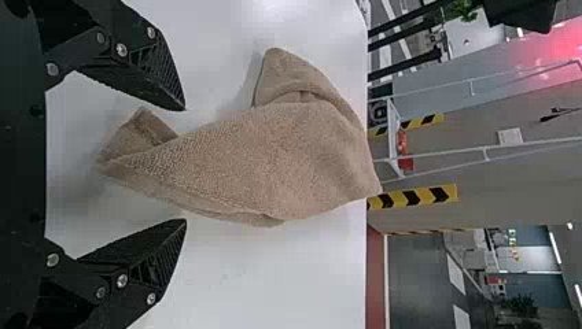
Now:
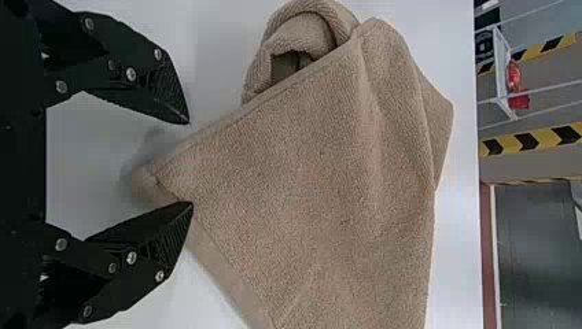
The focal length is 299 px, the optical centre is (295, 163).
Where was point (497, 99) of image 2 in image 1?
[389, 159]
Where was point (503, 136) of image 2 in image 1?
[394, 191]
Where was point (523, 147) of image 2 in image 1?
[409, 202]
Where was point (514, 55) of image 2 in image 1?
[402, 123]
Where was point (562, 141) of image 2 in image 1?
[436, 200]
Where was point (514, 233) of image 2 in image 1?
[401, 279]
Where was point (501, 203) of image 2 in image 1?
[392, 251]
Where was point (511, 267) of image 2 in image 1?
[398, 312]
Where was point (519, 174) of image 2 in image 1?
[406, 226]
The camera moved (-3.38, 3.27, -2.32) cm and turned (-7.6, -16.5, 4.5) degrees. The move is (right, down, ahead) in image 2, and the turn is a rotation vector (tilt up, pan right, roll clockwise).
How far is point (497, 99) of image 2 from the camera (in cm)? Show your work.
Match in image 1: (389, 159)
Lens distortion: small
Without the rotation = (389, 159) rotated by (7.6, 16.5, -4.5) degrees = (496, 103)
Disparity in y = 103 - 99 = 4 px, too small to triangulate
Estimated depth ≈ 172.6 cm
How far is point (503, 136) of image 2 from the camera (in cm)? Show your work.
Match in image 1: (394, 191)
Lens distortion: small
Without the rotation = (394, 191) rotated by (7.6, 16.5, -4.5) degrees = (503, 139)
Disparity in y = 139 - 136 = 3 px, too small to triangulate
Estimated depth ≈ 196.6 cm
